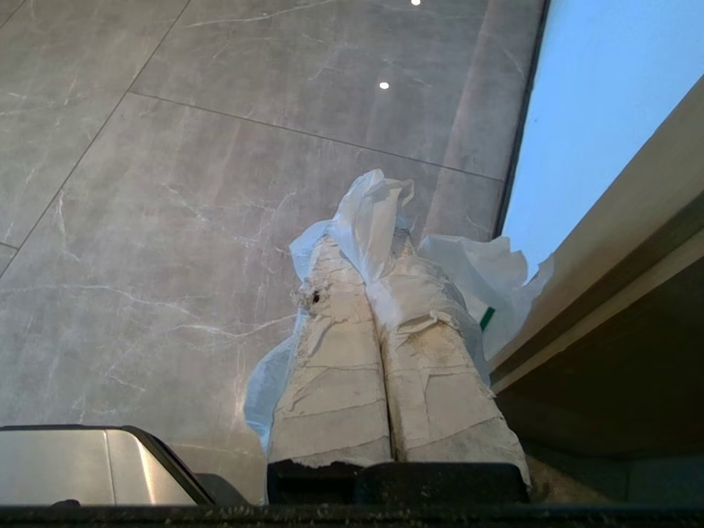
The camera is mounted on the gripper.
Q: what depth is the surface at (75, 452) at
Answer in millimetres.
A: About 465 mm.
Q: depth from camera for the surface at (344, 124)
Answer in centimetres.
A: About 100.4 cm.
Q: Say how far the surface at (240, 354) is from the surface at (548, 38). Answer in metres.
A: About 0.852 m.
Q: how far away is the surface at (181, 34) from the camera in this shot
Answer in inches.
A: About 44.3 in.
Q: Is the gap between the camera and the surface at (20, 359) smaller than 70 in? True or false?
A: True.
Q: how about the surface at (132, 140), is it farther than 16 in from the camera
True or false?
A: True.
